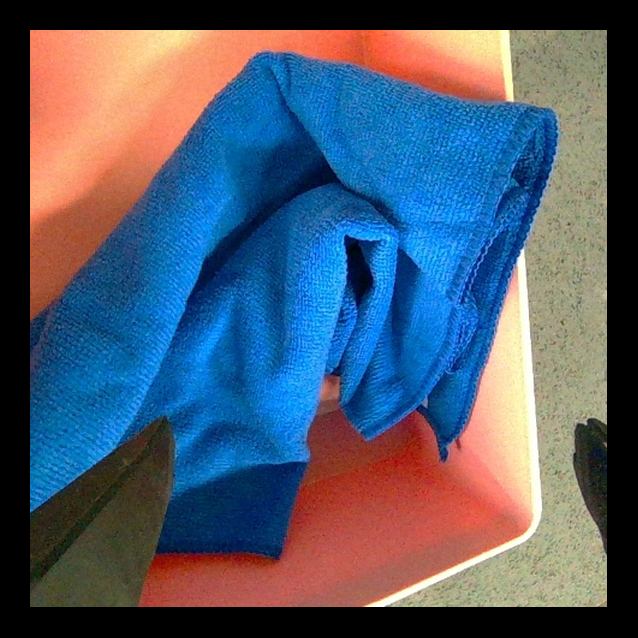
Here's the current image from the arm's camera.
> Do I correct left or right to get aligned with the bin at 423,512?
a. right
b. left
a
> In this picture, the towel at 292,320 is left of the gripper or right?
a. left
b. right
a
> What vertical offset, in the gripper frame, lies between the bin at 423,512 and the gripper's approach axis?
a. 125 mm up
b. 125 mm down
b
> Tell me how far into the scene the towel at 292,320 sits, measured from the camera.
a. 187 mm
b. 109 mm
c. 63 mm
a
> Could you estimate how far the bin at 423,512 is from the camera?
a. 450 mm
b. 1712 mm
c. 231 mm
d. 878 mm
c
